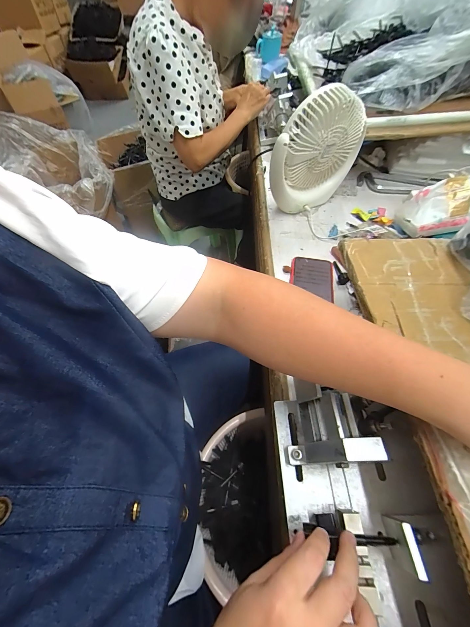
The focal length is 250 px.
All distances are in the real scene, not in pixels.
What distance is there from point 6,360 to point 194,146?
2.316 ft

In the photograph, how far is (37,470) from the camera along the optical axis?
0.16 meters

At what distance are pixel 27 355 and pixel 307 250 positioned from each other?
500mm

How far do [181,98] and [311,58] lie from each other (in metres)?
0.49

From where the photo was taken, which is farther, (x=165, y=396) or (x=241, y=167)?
(x=241, y=167)

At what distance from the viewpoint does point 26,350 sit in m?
0.15

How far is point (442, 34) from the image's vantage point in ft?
1.83

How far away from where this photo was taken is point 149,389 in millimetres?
239

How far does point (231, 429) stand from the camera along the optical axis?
51.4 centimetres

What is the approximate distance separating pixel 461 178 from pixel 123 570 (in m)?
0.75

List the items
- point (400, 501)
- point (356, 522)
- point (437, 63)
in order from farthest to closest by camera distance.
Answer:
point (437, 63) > point (400, 501) > point (356, 522)

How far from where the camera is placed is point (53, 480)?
163 millimetres

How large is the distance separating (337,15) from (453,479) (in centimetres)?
147.1

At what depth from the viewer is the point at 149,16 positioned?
1.874ft

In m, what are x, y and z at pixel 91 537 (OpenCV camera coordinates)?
(-0.093, 0.146, 0.159)

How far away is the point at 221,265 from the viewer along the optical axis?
270 millimetres

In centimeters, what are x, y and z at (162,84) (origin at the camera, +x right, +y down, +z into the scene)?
(-17.0, -53.5, 59.9)

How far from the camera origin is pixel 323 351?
0.733 ft

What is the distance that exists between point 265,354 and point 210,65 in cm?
87.6

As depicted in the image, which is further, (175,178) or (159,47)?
(175,178)

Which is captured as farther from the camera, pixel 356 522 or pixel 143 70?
pixel 143 70

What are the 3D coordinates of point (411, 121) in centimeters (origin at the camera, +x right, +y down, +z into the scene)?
(37.6, -40.9, 57.1)

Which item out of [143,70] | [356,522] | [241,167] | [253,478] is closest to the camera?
[356,522]
